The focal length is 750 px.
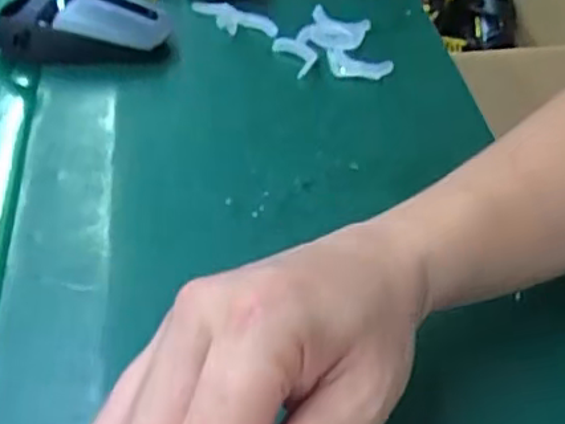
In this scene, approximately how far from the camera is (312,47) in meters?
0.561

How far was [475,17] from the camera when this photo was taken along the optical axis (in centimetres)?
94.9

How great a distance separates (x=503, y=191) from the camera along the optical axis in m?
0.322

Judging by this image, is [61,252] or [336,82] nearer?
[61,252]

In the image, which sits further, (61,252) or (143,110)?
(143,110)

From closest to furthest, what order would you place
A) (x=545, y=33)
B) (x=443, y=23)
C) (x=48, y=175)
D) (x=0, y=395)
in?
(x=0, y=395) → (x=48, y=175) → (x=443, y=23) → (x=545, y=33)

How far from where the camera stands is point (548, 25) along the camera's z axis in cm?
144.3

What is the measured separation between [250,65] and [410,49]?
0.398ft

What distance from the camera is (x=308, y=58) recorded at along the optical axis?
549 mm

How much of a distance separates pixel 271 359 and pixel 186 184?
23.2 centimetres

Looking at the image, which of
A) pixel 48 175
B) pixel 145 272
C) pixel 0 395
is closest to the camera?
pixel 0 395

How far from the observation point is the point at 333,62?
0.552m

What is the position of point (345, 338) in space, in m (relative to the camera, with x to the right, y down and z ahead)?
(0.020, 0.041, 0.241)

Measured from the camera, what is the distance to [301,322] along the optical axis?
0.228 m

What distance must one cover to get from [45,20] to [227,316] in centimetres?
37.8

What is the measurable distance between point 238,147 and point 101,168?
8.0 centimetres

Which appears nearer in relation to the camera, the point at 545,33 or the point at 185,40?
the point at 185,40

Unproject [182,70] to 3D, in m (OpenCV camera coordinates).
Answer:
(-0.069, -0.098, 0.530)

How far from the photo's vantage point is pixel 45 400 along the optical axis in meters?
0.344

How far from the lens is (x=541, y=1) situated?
1382mm

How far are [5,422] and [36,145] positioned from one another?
186 mm

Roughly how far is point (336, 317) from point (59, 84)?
34.8 centimetres

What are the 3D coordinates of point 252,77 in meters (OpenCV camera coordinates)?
(-0.021, -0.097, 0.543)
